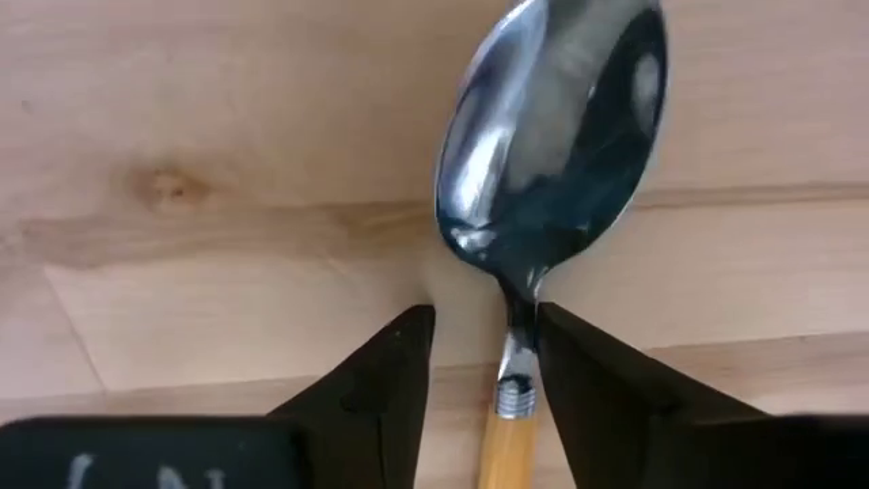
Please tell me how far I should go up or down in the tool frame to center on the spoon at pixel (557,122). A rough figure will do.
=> Up: 0.05 metres.
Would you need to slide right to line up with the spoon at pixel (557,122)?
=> Yes.
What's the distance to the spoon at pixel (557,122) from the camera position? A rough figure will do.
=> 0.09 metres.
